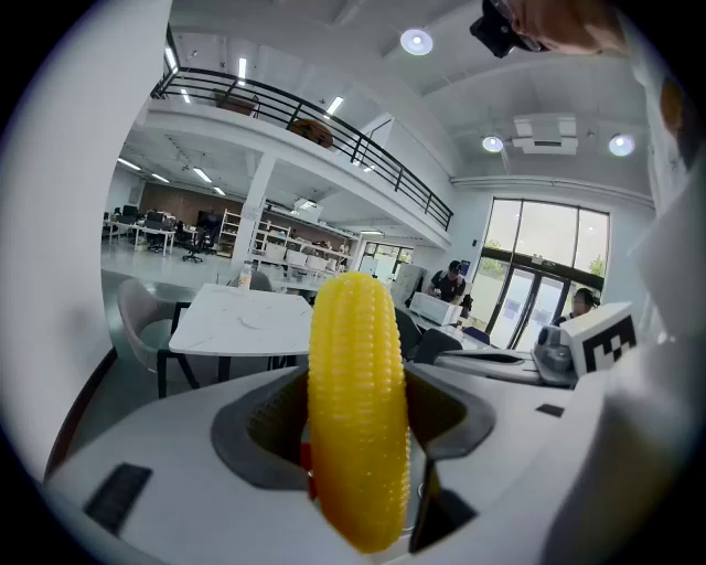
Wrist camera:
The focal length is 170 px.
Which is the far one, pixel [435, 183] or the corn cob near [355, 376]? pixel [435, 183]
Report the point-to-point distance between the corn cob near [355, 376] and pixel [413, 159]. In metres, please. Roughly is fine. 5.2
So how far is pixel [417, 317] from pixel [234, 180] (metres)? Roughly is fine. 6.0
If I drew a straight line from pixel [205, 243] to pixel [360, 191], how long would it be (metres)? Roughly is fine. 6.1
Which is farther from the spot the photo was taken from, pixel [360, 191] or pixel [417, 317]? pixel [360, 191]
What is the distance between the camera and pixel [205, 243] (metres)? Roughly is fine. 5.0
